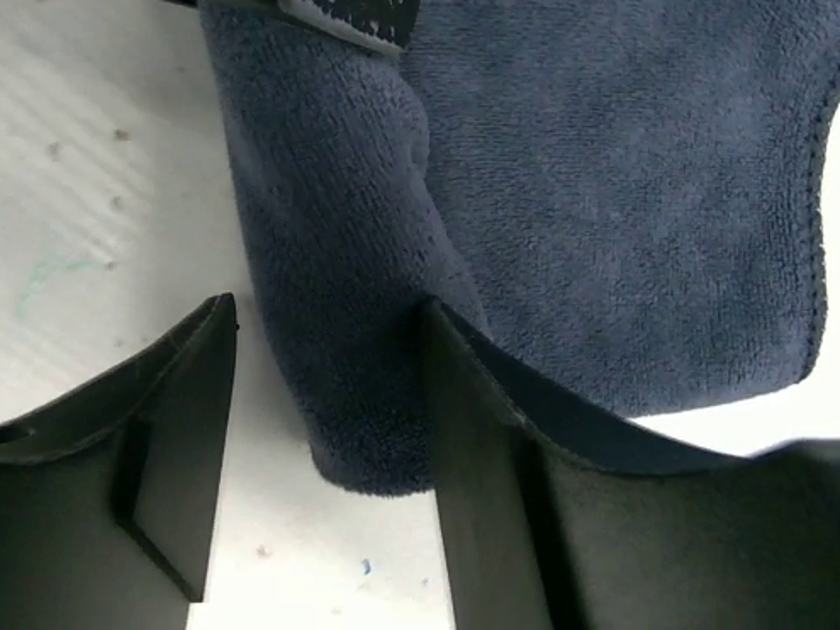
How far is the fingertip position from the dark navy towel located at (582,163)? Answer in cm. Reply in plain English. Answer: Right now, the dark navy towel located at (582,163) is 7.3 cm from the gripper tips.
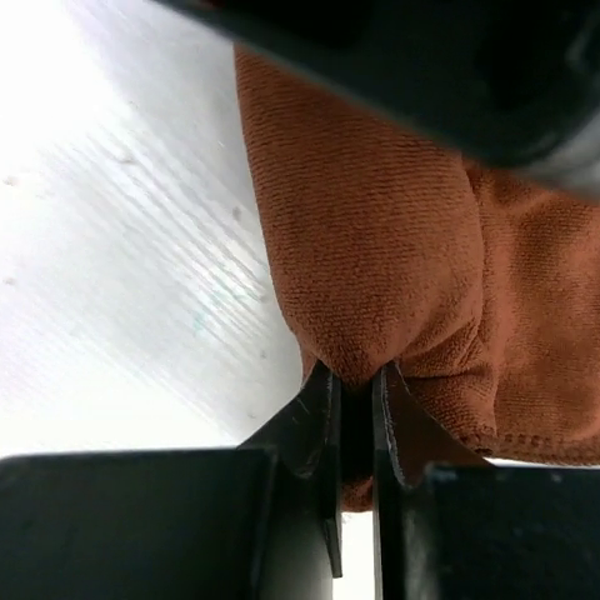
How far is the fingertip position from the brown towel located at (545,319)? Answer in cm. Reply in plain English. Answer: Right now, the brown towel located at (545,319) is 6.4 cm from the gripper tips.
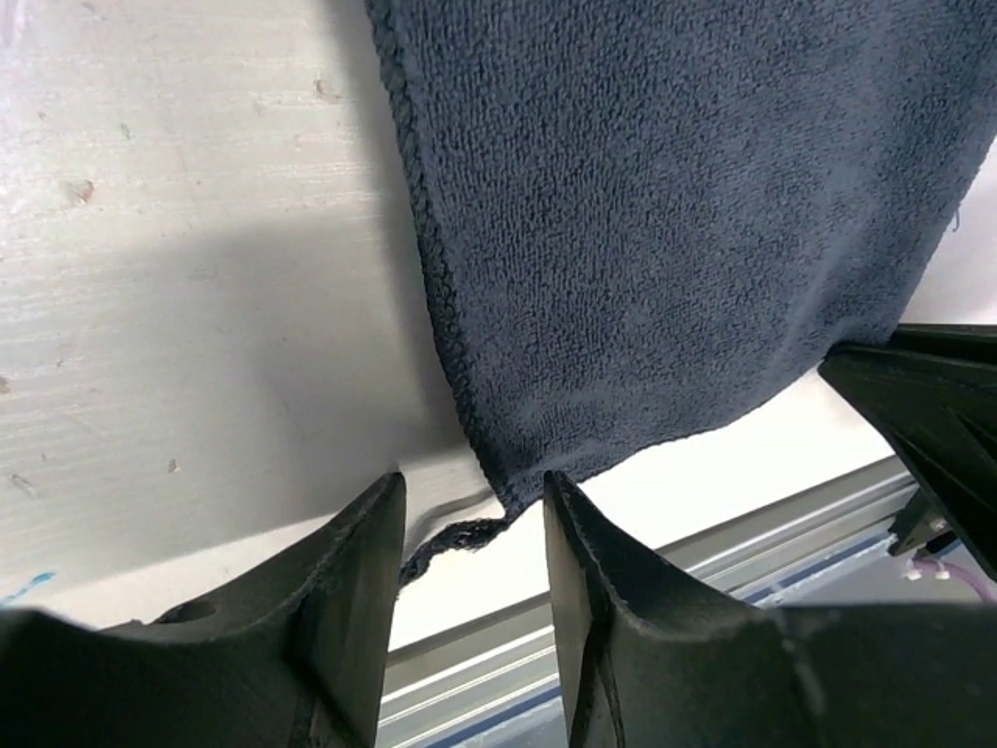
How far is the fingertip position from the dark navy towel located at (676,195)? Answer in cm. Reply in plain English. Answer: Right now, the dark navy towel located at (676,195) is 7.9 cm from the gripper tips.
